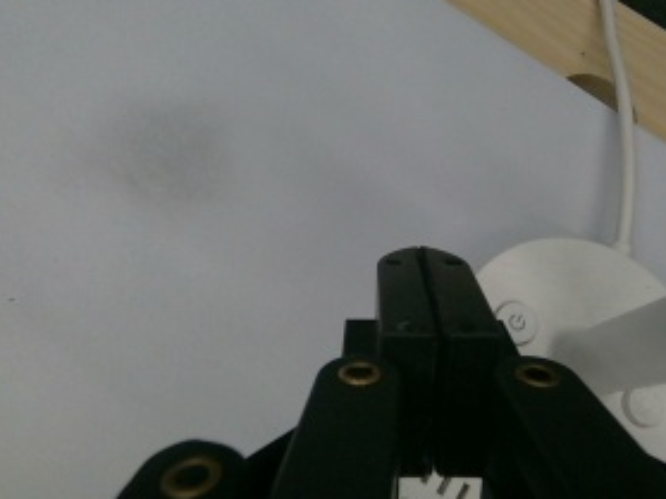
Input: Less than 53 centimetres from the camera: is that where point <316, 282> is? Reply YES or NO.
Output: YES
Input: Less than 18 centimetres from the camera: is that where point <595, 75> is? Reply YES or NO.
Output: NO
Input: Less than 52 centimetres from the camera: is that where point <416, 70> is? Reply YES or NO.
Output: YES
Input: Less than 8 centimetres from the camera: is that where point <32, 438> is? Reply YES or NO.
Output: NO
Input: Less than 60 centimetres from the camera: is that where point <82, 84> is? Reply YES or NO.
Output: YES
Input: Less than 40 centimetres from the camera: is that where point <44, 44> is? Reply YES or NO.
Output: YES
